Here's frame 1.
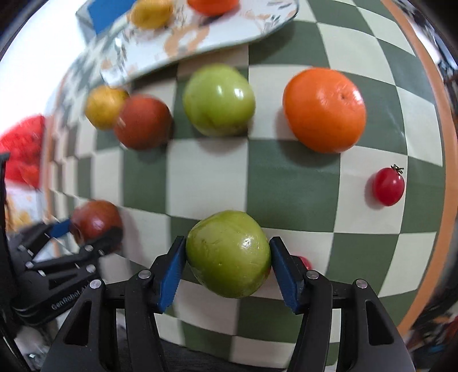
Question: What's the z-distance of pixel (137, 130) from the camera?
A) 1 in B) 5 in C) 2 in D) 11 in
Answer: B

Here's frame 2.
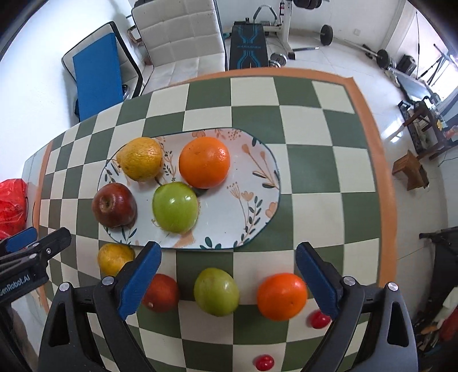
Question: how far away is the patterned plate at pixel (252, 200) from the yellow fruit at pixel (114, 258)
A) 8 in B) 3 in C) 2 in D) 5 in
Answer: A

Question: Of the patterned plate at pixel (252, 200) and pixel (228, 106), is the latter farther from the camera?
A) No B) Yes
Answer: B

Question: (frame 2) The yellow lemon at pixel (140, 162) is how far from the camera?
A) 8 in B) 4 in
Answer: A

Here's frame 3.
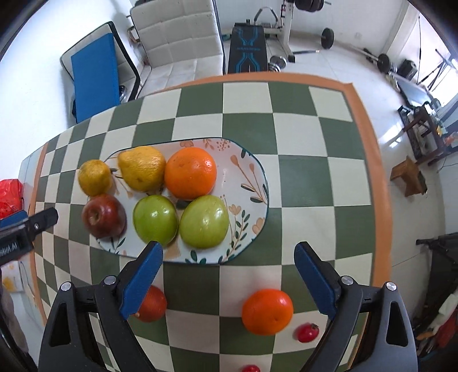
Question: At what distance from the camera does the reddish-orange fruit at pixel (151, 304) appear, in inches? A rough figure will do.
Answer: 7 in

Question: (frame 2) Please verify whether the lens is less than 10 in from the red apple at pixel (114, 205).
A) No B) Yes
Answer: B

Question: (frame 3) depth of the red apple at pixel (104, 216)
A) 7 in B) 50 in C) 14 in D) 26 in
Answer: A

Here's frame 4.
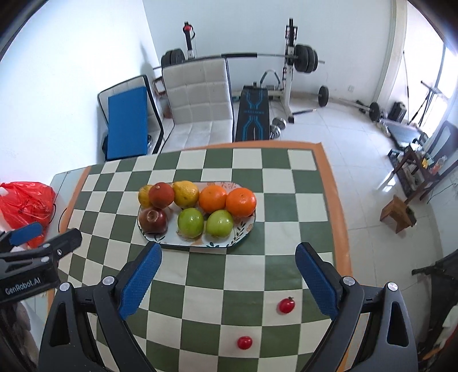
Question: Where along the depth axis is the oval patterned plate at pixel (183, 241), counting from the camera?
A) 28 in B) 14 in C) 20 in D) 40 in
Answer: B

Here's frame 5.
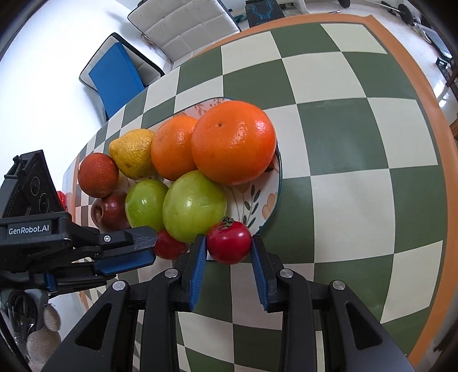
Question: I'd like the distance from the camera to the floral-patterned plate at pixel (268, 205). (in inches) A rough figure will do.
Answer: 5 in

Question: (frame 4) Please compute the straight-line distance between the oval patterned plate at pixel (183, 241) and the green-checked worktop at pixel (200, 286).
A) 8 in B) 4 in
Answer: B

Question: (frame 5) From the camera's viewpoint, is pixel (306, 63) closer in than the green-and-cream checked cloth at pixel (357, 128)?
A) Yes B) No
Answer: B

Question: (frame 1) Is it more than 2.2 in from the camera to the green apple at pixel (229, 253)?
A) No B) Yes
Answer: B

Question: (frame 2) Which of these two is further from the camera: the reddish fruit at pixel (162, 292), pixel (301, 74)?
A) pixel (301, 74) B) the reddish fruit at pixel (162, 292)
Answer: A

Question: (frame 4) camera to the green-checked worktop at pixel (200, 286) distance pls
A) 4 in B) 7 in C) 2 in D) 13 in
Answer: D

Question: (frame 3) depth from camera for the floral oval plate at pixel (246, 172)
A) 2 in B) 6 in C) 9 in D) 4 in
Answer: C

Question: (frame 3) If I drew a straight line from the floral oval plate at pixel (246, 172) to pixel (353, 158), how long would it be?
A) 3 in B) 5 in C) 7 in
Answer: C

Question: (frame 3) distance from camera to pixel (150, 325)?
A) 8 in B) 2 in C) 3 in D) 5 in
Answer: A

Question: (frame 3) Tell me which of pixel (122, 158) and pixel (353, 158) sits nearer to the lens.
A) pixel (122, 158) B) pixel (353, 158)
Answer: A

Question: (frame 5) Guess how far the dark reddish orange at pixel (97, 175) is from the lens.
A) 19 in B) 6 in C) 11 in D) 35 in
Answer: B

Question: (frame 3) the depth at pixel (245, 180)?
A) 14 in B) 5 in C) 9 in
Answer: C

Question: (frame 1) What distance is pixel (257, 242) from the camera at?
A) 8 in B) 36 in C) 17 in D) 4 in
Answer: D

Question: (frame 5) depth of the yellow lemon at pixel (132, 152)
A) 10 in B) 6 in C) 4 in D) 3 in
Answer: B

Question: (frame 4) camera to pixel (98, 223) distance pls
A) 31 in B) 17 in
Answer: B

